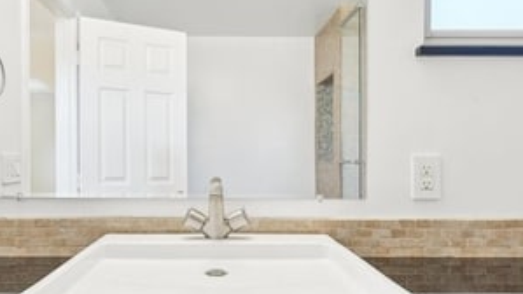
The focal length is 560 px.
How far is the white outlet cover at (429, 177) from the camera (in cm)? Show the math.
Endpoints: (426, 154), (426, 201)
Physical size ≈ 10.9 cm
Size in pixels = 201 - 154 = 47 px
Depth = focal length × physical size / size in pixels = 560 × 10.9 / 47 = 129.9 cm
